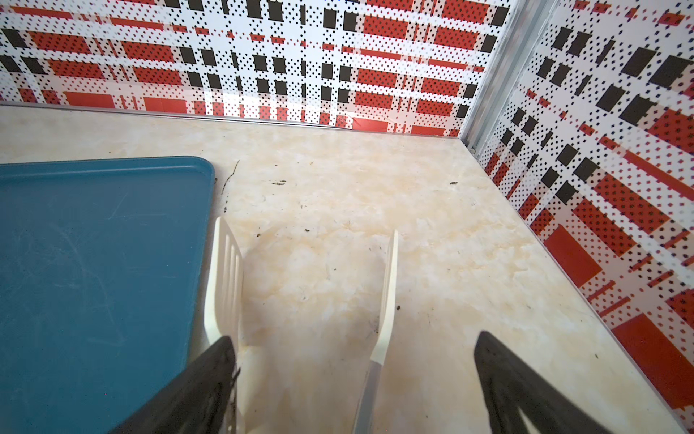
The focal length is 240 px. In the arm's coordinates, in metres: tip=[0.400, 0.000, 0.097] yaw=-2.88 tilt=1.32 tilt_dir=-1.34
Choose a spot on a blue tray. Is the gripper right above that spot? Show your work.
Blue tray: pixel (105, 223)
Going straight down, the gripper lands at: (332, 410)
Gap right in the picture ~ -0.208 m
Gap up in the picture ~ 0.121 m
Picture right, in the arm's axes = (cos(yaw), sin(yaw)) = (cos(-2.88), sin(-2.88)) = (-0.966, -0.259)
Picture up, in the arm's axes = (-sin(yaw), cos(yaw)) = (0.259, -0.966)
Move = gap right * picture right + gap up * picture up = -0.208 * (-0.966, -0.259) + 0.121 * (0.259, -0.966) = (0.232, -0.063) m
New position = tip + move = (0.400, 0.000) + (0.232, -0.063) = (0.632, -0.063) m
Distance to move = sqrt(0.232**2 + (-0.063)**2) = 0.240 m
Lined up (within 0.02 m)? 0.240 >= 0.02, so no
